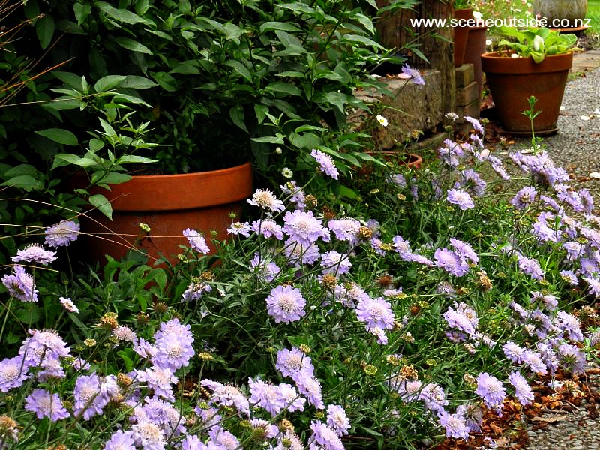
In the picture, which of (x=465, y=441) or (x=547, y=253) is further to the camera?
(x=547, y=253)

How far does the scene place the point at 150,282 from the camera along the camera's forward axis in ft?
8.40

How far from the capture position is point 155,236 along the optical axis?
2570mm

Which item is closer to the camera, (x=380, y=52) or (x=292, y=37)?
(x=292, y=37)

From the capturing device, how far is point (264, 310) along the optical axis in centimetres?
209

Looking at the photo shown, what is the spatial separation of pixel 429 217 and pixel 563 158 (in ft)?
8.11

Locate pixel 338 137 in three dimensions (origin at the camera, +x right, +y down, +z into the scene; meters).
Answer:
(0.14, -0.32, 2.99)

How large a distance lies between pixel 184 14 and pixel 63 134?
642 mm

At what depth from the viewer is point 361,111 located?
4.00 metres

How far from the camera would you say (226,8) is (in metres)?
2.92

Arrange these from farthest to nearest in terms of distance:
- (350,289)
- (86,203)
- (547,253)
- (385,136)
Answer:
(385,136) → (547,253) → (86,203) → (350,289)

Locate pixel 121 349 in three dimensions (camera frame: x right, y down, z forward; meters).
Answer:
(-0.48, 0.33, 2.21)

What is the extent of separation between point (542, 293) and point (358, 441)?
810 mm

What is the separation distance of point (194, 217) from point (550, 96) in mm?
3946

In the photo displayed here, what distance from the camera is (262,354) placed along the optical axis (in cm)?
217

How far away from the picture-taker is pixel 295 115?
274 centimetres

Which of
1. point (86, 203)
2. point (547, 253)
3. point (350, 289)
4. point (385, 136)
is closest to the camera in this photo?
point (350, 289)

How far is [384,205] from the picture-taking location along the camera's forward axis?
3.25 m

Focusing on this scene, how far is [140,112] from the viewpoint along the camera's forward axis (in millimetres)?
2699

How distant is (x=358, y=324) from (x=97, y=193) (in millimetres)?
927

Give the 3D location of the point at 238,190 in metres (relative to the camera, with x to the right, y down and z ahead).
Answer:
(-0.21, -0.11, 2.73)

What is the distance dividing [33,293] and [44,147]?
78cm

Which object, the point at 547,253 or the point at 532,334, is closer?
the point at 532,334
